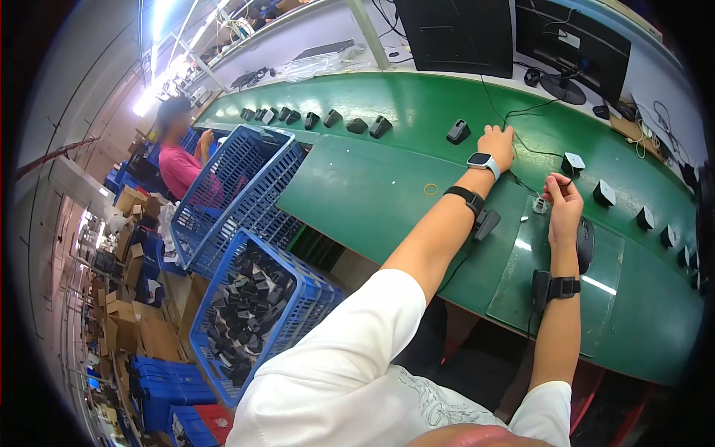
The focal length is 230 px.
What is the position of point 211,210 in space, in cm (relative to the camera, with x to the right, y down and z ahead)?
(-87.6, -4.9, 109.3)

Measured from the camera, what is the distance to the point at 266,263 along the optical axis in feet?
2.37

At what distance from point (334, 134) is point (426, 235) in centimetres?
56.3

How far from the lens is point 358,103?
790 mm

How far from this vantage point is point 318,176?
0.68 meters

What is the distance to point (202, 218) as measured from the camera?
105.8 centimetres

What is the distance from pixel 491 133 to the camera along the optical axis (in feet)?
1.43

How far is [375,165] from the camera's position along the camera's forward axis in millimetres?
620

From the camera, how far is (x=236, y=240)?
775mm

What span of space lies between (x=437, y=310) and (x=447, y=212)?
1.399 feet

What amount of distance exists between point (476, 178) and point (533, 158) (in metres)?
0.24

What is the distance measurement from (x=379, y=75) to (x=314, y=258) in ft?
3.21

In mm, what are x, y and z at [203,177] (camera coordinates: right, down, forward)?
(-828, -210, 950)

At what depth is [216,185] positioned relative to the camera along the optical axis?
40.73 inches

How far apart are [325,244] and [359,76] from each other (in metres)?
0.90

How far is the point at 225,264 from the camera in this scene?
0.76 meters

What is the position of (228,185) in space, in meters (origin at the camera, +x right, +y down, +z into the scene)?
(-0.753, -0.183, 1.095)

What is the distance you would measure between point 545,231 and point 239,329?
94.6 centimetres
